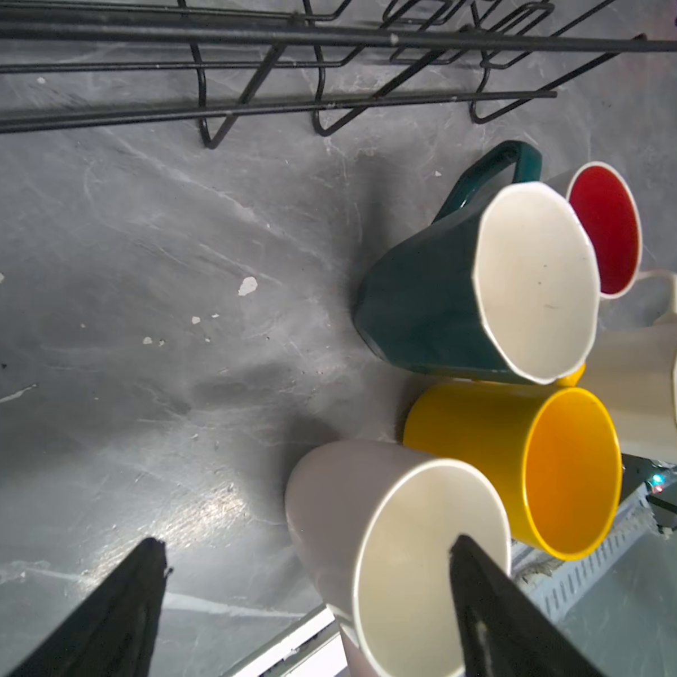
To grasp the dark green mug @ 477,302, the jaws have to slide right.
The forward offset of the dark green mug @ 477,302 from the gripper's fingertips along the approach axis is 7.9 centimeters.
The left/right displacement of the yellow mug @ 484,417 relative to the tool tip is 9.8 centimeters to the right.
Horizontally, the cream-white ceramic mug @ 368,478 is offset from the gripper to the right.
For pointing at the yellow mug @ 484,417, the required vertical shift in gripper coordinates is down.
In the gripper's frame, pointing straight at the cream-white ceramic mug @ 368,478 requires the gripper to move down.
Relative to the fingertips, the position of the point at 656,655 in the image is lower.
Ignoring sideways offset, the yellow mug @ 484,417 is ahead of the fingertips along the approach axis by 10.6 centimeters.
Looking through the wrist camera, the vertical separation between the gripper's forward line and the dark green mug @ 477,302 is 3.4 centimeters up.
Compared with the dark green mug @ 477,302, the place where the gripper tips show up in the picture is lower.
